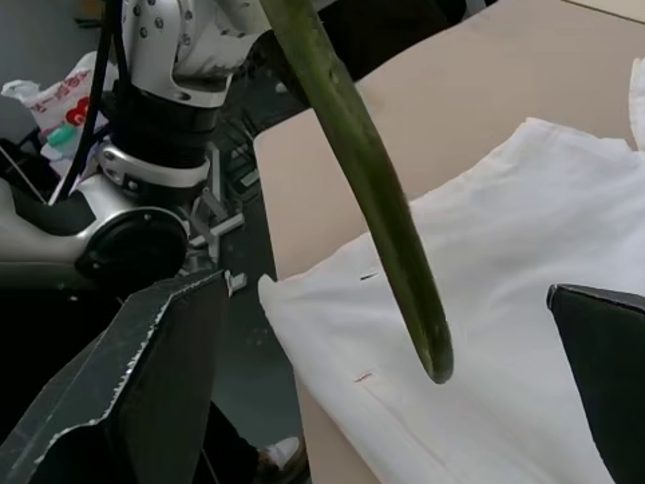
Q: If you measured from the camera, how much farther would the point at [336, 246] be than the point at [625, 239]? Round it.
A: 0.15m.
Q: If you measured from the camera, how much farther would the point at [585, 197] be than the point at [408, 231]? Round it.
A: 0.25m.
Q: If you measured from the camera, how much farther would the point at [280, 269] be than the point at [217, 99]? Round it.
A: 0.15m.
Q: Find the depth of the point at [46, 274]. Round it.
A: 0.31m.
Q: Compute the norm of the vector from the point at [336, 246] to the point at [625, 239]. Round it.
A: 0.22m.
